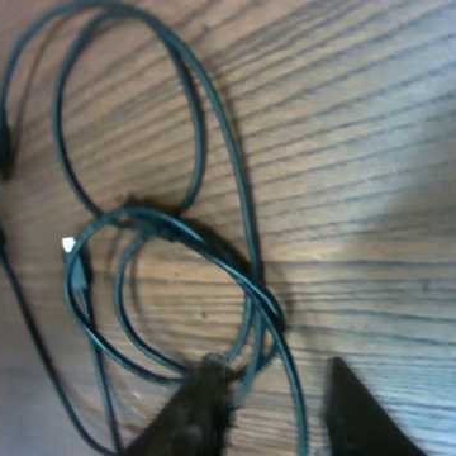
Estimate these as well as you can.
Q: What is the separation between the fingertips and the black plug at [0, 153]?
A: 23.3cm
